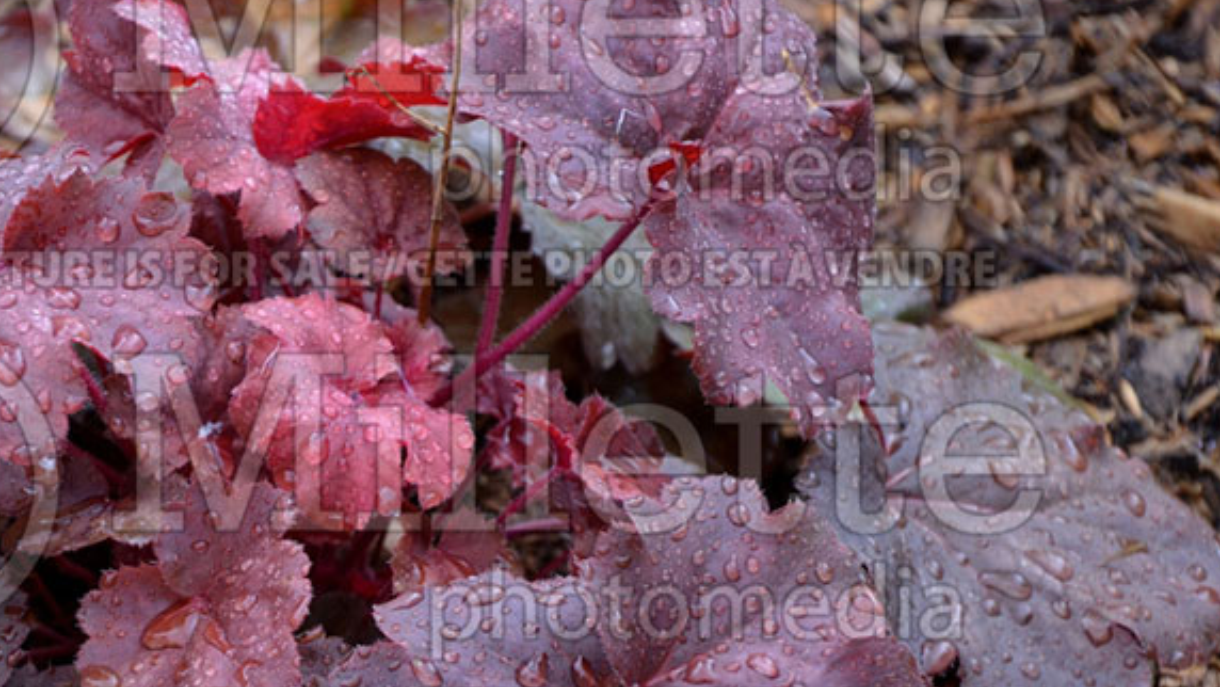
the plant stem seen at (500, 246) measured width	3 millimeters
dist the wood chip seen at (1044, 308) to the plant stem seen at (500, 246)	167 millimeters
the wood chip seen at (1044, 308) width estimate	13 millimeters
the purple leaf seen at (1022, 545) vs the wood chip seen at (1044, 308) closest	The purple leaf
